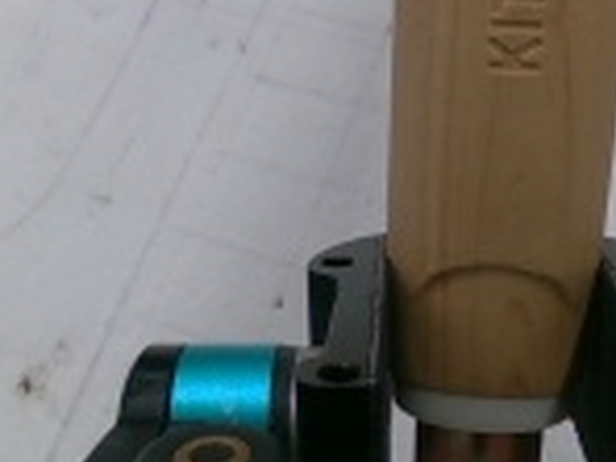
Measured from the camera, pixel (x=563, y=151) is 3.7 inches away.
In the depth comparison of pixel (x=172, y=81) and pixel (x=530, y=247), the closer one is pixel (x=530, y=247).
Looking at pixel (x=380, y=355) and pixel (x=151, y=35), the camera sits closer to pixel (x=380, y=355).
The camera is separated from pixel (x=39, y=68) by 8.5 inches.
